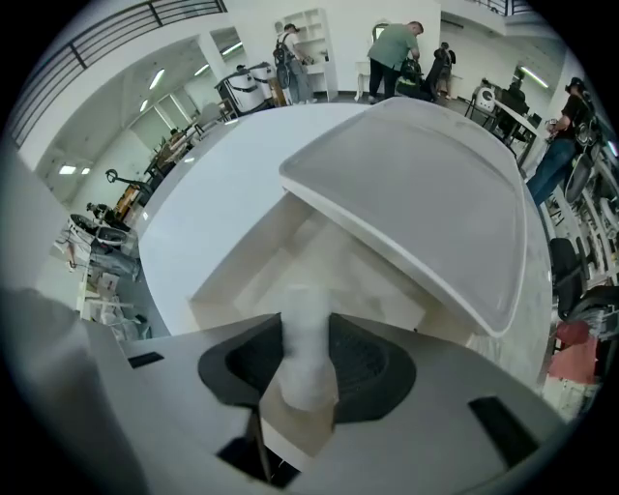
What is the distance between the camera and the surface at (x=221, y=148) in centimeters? around 37.1 cm
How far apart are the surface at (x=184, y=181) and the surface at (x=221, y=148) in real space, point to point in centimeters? around 15.5 cm
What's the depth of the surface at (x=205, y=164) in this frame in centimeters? around 34.8 cm
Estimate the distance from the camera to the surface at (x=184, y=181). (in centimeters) around 34.9 cm
